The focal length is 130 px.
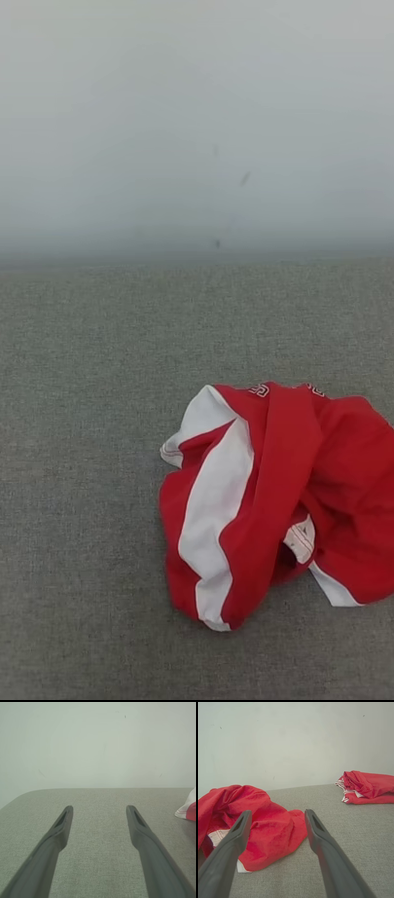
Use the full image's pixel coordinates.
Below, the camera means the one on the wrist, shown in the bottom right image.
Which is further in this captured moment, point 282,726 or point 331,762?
point 331,762

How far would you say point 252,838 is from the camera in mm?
203

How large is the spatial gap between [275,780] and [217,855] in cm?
59.6

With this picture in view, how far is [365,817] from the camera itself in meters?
0.282

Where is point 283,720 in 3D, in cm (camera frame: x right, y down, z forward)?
(-5.0, -31.6, 54.3)

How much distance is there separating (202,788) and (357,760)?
0.766 metres

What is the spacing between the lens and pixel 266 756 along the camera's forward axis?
1.964ft

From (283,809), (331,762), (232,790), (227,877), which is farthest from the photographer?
(331,762)

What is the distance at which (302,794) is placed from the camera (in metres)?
0.408

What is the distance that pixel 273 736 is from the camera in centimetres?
56.6

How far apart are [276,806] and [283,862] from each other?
95 millimetres

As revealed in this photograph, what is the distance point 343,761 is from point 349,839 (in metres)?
0.455

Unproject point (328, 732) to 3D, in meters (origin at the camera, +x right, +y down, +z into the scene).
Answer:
(0.128, -0.268, 0.561)

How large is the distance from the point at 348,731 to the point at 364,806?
377mm

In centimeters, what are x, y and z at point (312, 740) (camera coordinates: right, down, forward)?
(6.7, -24.5, 57.2)

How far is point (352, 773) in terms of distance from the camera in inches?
16.38

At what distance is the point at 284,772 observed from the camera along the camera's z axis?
24.63 inches

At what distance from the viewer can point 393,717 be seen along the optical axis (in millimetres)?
539

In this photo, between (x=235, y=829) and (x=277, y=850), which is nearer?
(x=235, y=829)

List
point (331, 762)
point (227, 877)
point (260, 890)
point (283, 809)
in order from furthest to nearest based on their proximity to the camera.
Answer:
point (331, 762) → point (283, 809) → point (260, 890) → point (227, 877)

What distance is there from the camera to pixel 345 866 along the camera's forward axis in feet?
0.204

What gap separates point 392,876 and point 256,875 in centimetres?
19.0

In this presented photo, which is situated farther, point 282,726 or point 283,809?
point 282,726
